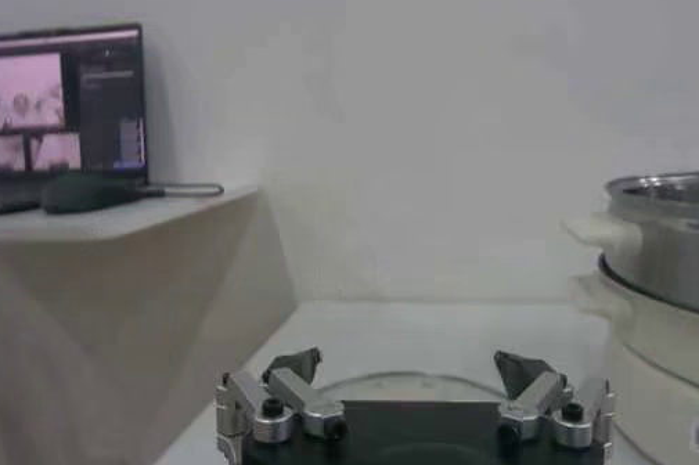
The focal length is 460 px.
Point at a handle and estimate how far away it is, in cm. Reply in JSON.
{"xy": [601, 230], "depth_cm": 36.3}
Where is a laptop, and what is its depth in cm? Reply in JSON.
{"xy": [50, 83], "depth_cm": 74.4}
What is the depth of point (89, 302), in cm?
87.7
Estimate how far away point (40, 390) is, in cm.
95.8
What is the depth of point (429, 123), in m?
0.694
